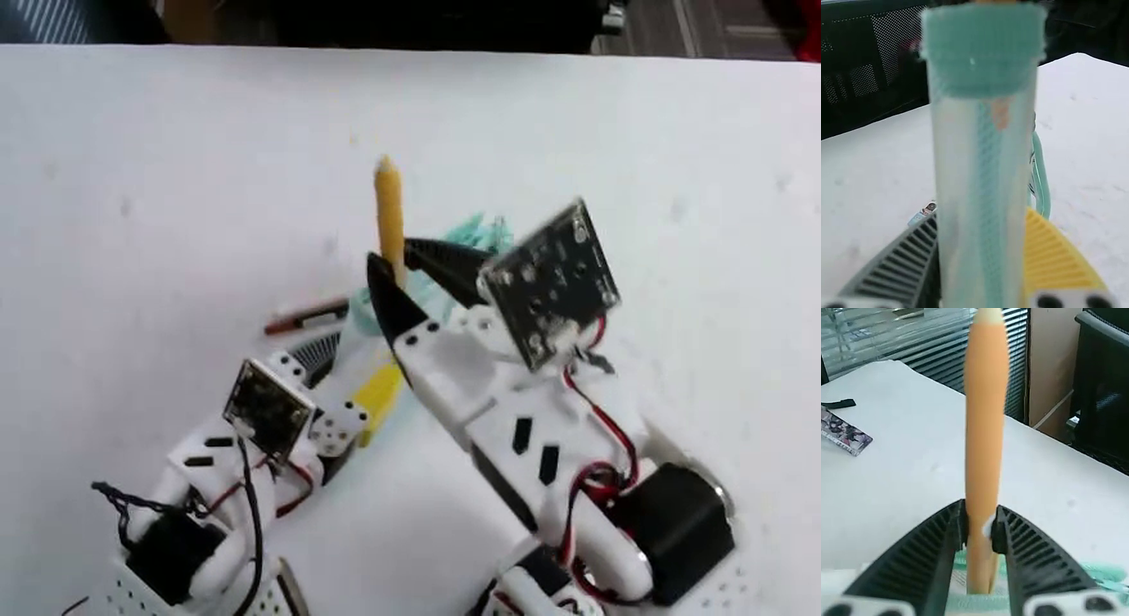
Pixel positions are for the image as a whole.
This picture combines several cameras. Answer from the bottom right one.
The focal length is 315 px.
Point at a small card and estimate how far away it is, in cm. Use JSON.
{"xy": [838, 427], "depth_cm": 54.7}
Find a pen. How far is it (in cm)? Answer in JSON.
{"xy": [985, 431], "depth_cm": 11.6}
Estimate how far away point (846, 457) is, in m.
0.541
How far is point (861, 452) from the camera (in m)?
0.552
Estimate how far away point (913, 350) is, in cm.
90.1
